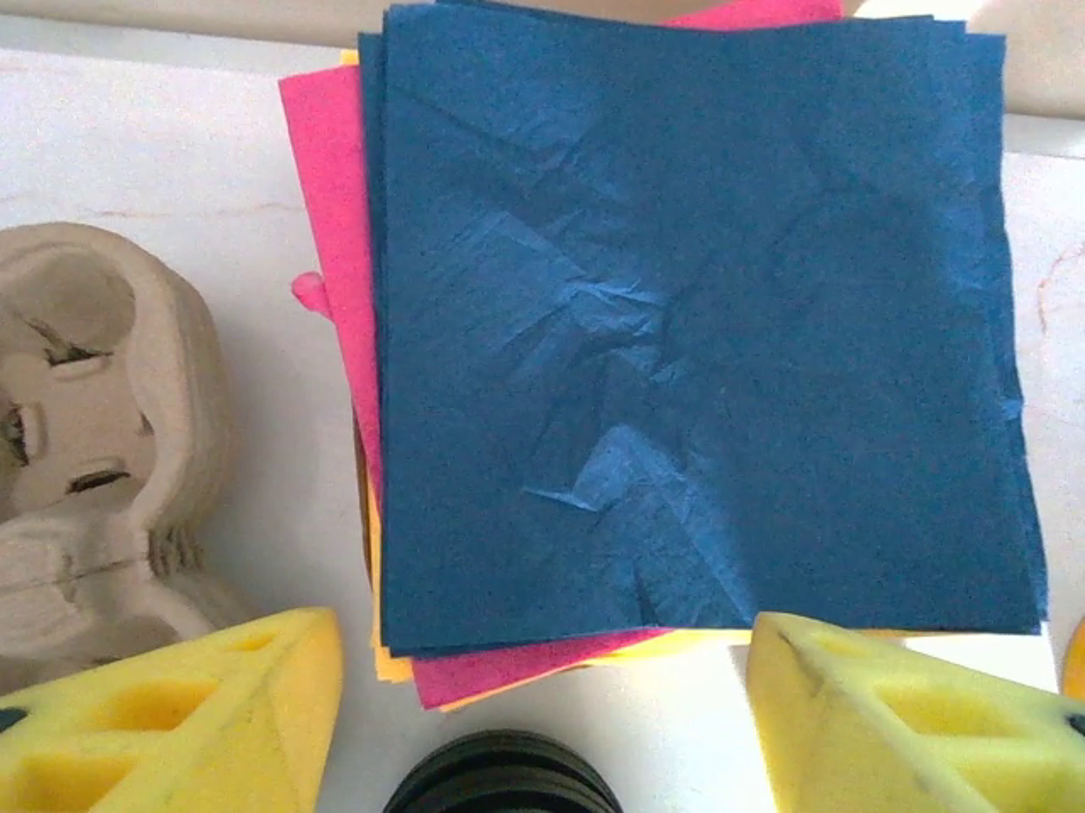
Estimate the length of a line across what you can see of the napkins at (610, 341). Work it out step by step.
Real size ≈ 21.8 cm
Endpoints: (347, 362), (1013, 310)
Size in pixels = sqrt((1013 - 347)^2 + (362 - 310)^2) = 668 px
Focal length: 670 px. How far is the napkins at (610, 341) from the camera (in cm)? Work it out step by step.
Distance = focal length * real size / size in pixels = 670 * 21.8 / 668 = 21.9 cm
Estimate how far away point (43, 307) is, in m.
0.211
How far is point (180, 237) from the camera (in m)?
0.274
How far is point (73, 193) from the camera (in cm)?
27.5
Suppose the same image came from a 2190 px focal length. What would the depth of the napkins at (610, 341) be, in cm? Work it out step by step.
Distance = focal length * real size / size in pixels = 2190 * 21.8 / 668 = 71.5 cm
